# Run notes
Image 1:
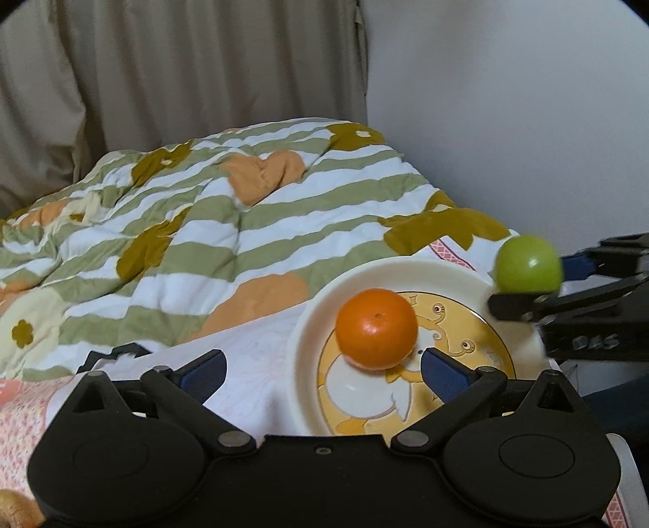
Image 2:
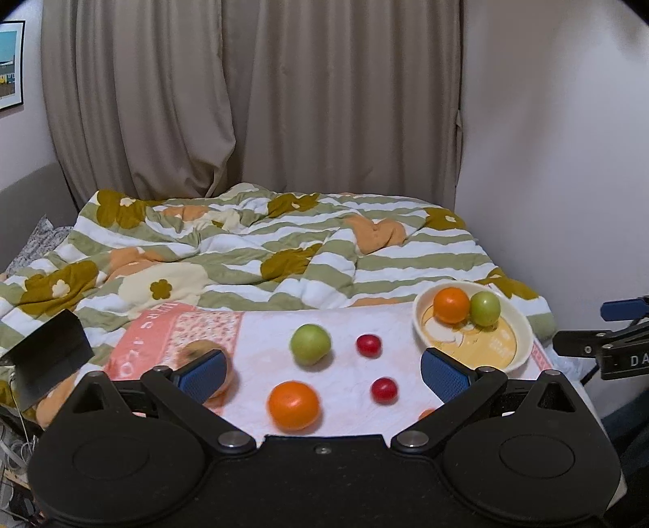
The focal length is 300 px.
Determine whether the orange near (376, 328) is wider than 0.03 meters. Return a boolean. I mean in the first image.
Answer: true
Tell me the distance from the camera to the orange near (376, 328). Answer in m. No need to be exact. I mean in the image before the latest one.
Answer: Relative to the camera, the orange near (376, 328) sits at a depth of 0.20 meters.
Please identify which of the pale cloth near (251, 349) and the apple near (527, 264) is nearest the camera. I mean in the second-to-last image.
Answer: Between the pale cloth near (251, 349) and the apple near (527, 264), the one more in the foreground is the apple.
